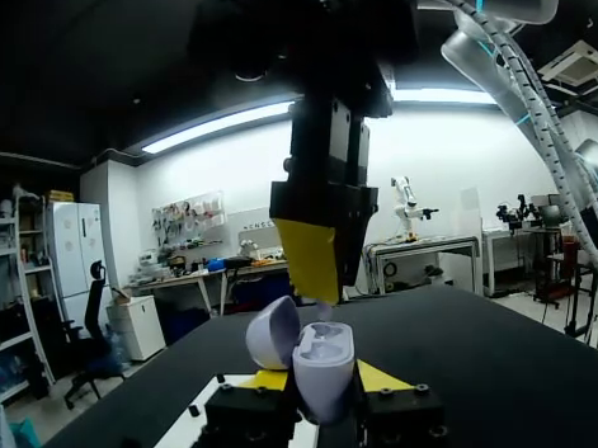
As far as I can tell, the lavender earbud case @ <323, 368> is 0.3 feet from the camera.
The spot at pixel <377, 171> and the spot at pixel <155, 416> differ in depth, and the closer of them is the spot at pixel <155, 416>.
The spot at pixel <265, 155> sits 10.9 feet from the camera.
From the spot at pixel <221, 117> to the lavender earbud case @ <323, 368> it is 10.5 feet.
In this image, the depth of the spot at pixel <446, 263> is roughly 9.3 feet.
Between the spot at pixel <376, 406> and the spot at pixel <479, 372>, the one that lies farther from the camera is the spot at pixel <479, 372>.
As far as I can tell, the spot at pixel <221, 117> is 9.4 feet from the camera.
A string stretched from the spot at pixel <377, 171> to the spot at pixel <155, 416> would measure 10.3 feet.
